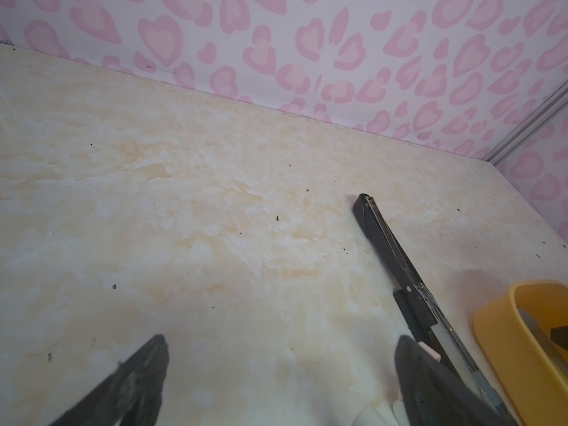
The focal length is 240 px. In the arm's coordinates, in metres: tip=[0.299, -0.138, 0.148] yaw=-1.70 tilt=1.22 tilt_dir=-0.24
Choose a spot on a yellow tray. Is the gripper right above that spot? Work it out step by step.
Yellow tray: pixel (554, 400)
Where the gripper would land: (224, 399)
Gap right in the image ≈ 0.302 m
Gap up in the image ≈ 0.001 m
Image right, in the arm's axes = (cos(yaw), sin(yaw)) = (cos(-1.70), sin(-1.70)) = (-0.129, -0.992)
Image up, in the arm's axes = (-sin(yaw), cos(yaw)) = (0.992, -0.129)
Move = gap right × image right + gap up × image up = 0.302 × (-0.129, -0.992) + 0.001 × (0.992, -0.129) = (-0.038, -0.300) m
Target = tip + move = (0.299, -0.138) + (-0.038, -0.300) = (0.261, -0.438) m
Distance to move = √((-0.038)² + (-0.300)²) = 0.302 m
Lined up (within 0.02 m)? 0.302 ≥ 0.02, so no
